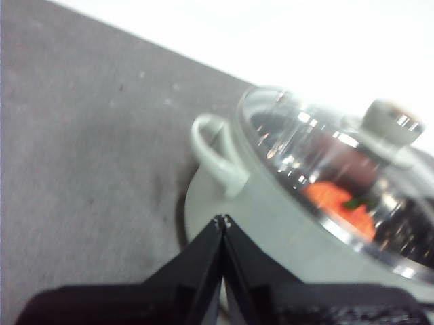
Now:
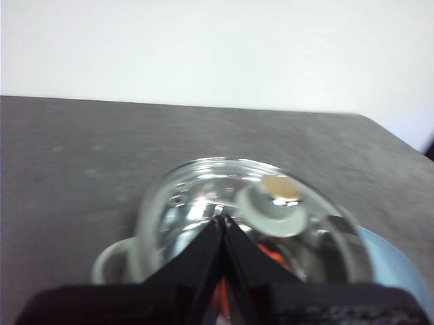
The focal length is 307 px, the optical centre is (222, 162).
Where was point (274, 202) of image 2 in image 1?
[396, 120]
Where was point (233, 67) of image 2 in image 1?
[320, 62]
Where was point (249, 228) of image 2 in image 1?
[354, 146]
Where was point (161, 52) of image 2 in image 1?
[257, 25]
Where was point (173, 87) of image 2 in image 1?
[256, 64]
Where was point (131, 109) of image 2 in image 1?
[211, 72]
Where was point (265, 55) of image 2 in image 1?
[355, 59]
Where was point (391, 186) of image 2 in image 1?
out of view
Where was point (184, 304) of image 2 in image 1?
on the gripper
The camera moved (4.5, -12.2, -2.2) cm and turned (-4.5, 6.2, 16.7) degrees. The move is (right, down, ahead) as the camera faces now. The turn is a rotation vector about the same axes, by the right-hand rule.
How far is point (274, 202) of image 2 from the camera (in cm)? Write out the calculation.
Same point in image 1: (396, 120)
Lens distortion: small
Without the rotation = (396, 120) rotated by (4.5, -6.2, -16.7) degrees = (336, 56)
Disparity in y = 56 − 202 = -146 px
Pixels from centre = 56 − 162 = -106 px
Depth = (focal length × move down − pixels from centre × move ahead) / disparity = (307 × (-12.2) − (-106) × (-2.2)) / (-146) = (-3745.4 − 233.2) / (-146) = -3978.6 / (-146) = 27.3 cm
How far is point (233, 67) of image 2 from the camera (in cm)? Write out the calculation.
Same point in image 1: (320, 62)
Lens distortion: small
Without the rotation = (320, 62) rotated by (4.5, -6.2, -16.7) degrees = (251, 18)
Disparity in y = 18 − 67 = -49 px
Pixels from centre = 18 − 162 = -144 px
Depth = (focal length × move down − pixels from centre × move ahead) / disparity = (307 × (-12.2) − (-144) × (-2.2)) / (-49) = (-3745.4 − 316.8) / (-49) = -4062.2 / (-49) = 82.9 cm
